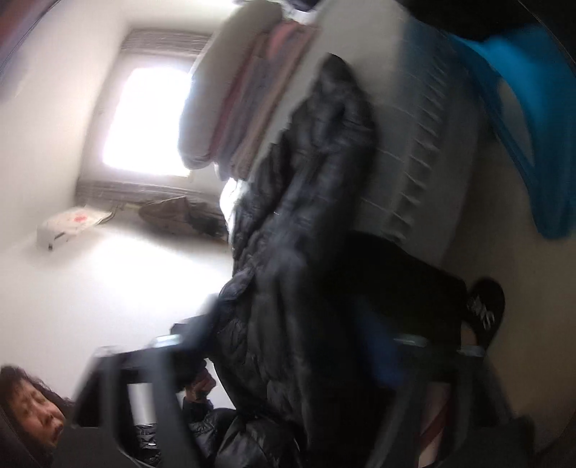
Could you check which is nearer to the camera, the surface at [282, 112] or the surface at [135, 283]?
1. the surface at [282, 112] 2. the surface at [135, 283]
1.
the surface at [364, 104] vs the surface at [170, 308], which is further away
1. the surface at [170, 308] 2. the surface at [364, 104]
1.
distance from camera to the surface at [414, 122]?
1. 1.59 metres 2. 0.83 metres 3. 0.43 metres 4. 0.23 metres
4.
What's the z-distance of the surface at [132, 271] from the camera?
1. 1.53 metres 2. 2.48 metres 3. 0.94 metres
1.
What distance is the surface at [129, 284] from the camera at?
1. 1.38 metres 2. 2.96 metres 3. 6.34 metres
1.
Next, the distance between the surface at [414, 122] and the surface at [282, 112].
1. 0.63 metres 2. 0.39 metres 3. 1.02 metres
1.
